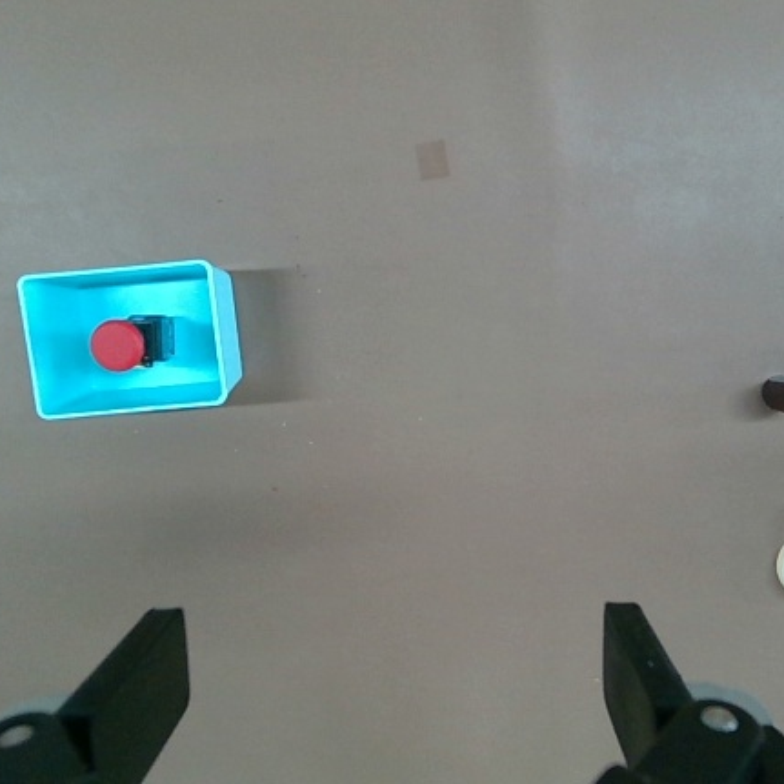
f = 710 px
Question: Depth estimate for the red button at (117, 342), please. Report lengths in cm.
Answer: 51.0 centimetres

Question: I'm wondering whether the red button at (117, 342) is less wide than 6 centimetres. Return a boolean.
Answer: true

